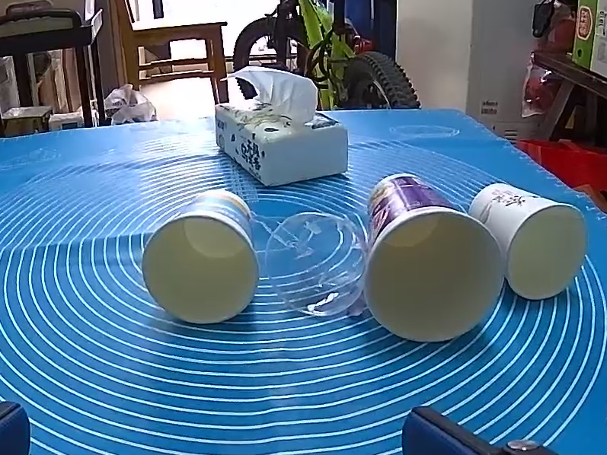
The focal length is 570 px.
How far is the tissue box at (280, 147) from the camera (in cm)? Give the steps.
Physical size ~ 6.7 cm
Opposite edges: (277, 186), (283, 116)
Apparent size = sqrt((283 - 277)**2 + (186 - 116)**2) = 70 px
Depth = focal length * physical size / apparent size = 570 * 6.7 / 70 = 54.6 cm
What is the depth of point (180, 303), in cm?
34.7
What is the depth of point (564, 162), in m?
1.026
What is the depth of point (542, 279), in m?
0.341
